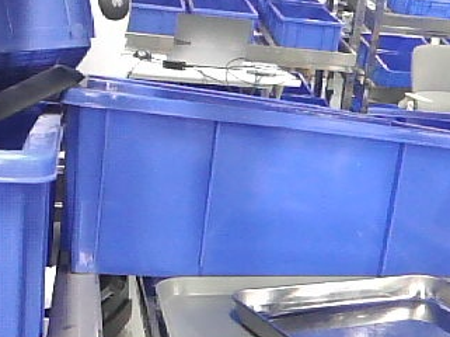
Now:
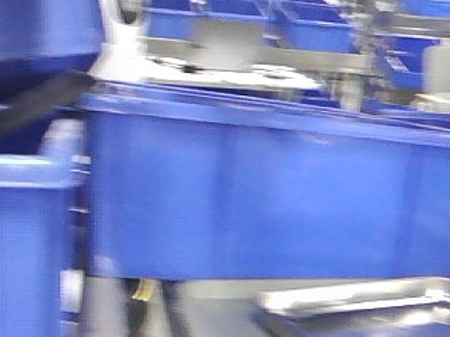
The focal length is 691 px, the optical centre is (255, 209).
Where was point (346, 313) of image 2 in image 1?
[324, 310]
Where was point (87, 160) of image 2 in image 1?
[62, 155]
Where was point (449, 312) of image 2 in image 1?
[428, 309]
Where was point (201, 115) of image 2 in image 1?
[185, 111]
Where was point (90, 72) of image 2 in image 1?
[78, 67]
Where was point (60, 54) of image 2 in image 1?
[48, 48]
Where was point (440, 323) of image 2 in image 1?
[420, 320]
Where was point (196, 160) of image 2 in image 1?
[179, 157]
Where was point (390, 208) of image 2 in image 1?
[372, 206]
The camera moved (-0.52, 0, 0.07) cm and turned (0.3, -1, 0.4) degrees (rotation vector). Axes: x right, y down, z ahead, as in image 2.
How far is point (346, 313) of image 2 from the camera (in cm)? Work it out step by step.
In image 1: (324, 310)
Lens distortion: small
Without the rotation = (324, 310) rotated by (-0.3, 1, -0.4) degrees = (337, 313)
Parallax in x = 337 − 346 = -9 px, too small to triangulate
Estimated depth ≈ 67.5 cm
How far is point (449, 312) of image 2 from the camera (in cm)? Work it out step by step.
In image 1: (428, 309)
Lens distortion: small
Without the rotation = (428, 309) rotated by (-0.3, 1, -0.4) degrees = (442, 312)
Parallax in x = 442 − 449 = -7 px, too small to triangulate
Estimated depth ≈ 68.9 cm
